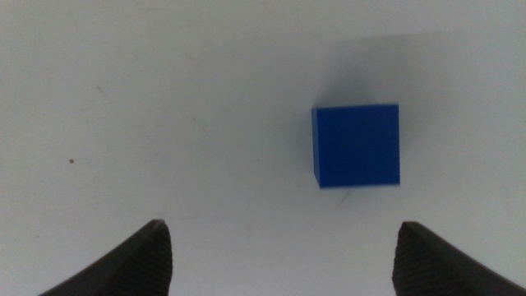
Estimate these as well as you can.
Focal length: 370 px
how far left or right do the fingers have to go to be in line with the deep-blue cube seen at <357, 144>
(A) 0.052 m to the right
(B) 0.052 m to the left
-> (A)
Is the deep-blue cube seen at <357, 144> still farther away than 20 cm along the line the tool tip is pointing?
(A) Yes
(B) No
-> (B)
